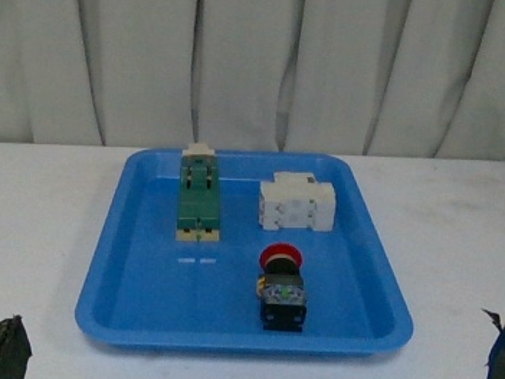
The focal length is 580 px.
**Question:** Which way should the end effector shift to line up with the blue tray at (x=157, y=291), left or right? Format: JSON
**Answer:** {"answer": "left"}

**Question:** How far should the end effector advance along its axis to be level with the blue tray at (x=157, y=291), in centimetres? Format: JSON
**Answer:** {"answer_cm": 33}

